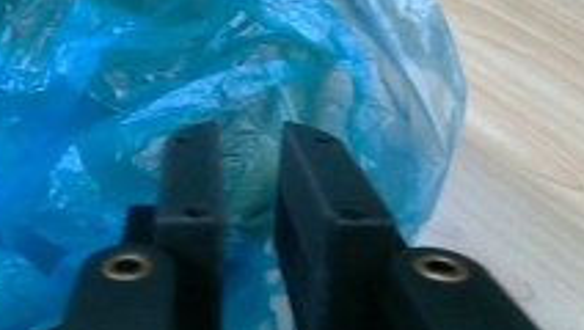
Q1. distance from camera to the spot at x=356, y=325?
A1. 3.1 in

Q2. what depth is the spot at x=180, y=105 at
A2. 5.4 in

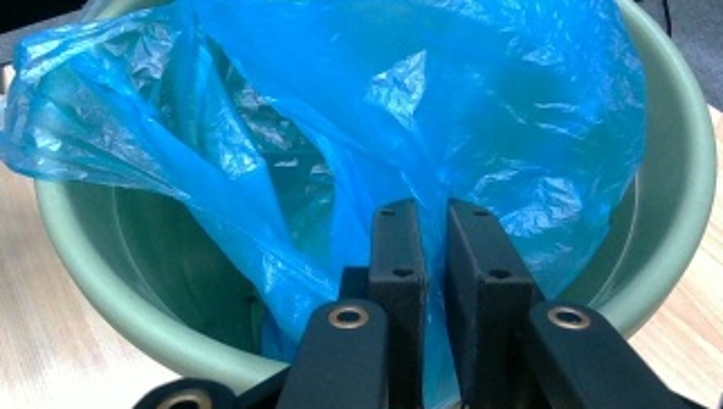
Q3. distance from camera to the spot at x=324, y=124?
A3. 4.8 in

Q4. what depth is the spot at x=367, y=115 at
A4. 4.8 in

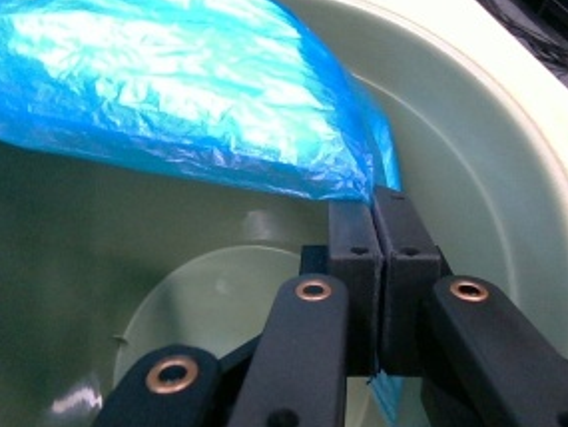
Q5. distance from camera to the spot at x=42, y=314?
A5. 8.3 in

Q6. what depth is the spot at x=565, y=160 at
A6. 15.3 in

